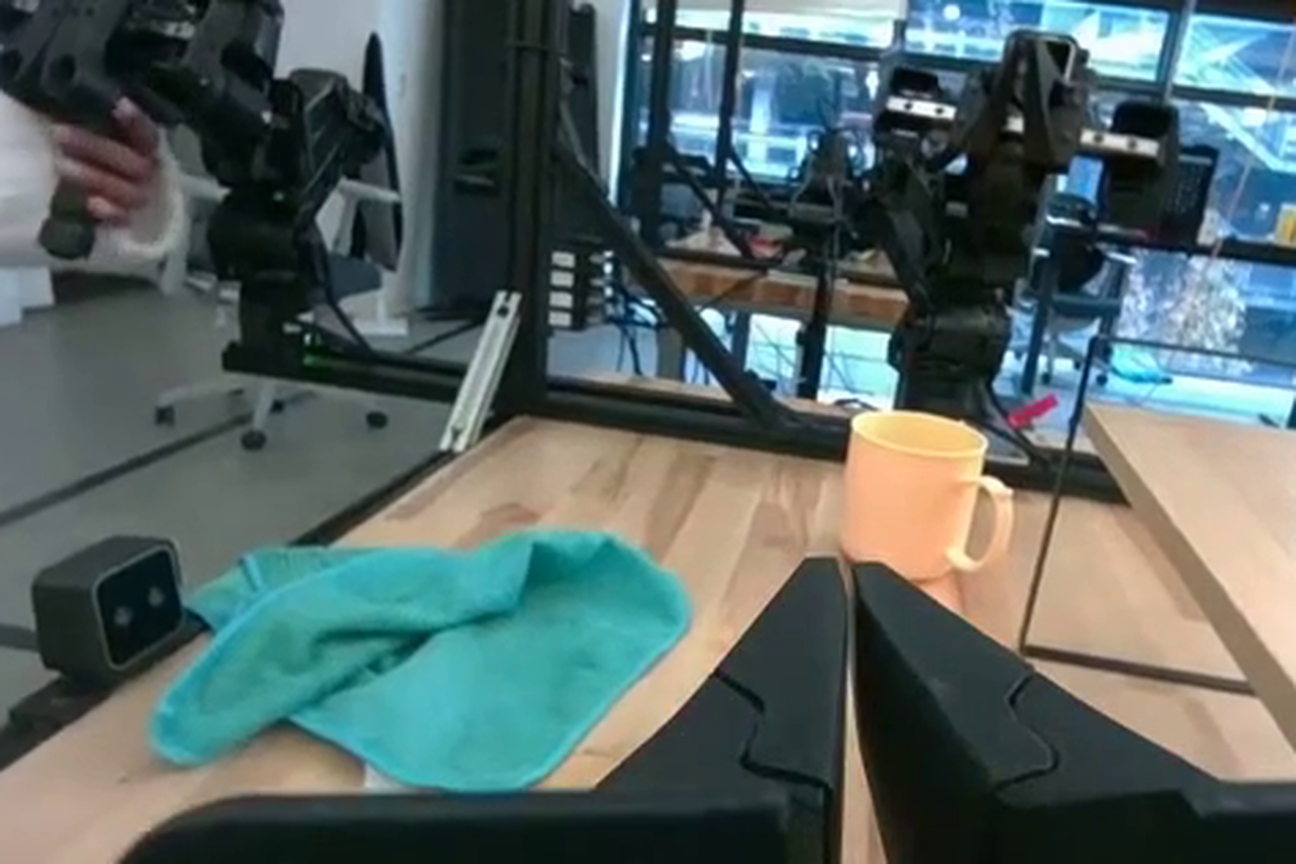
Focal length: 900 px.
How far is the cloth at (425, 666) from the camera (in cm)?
37.8
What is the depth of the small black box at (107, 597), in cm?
37.6
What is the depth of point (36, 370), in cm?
323.8
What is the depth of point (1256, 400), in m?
4.41
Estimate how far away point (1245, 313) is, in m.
4.34
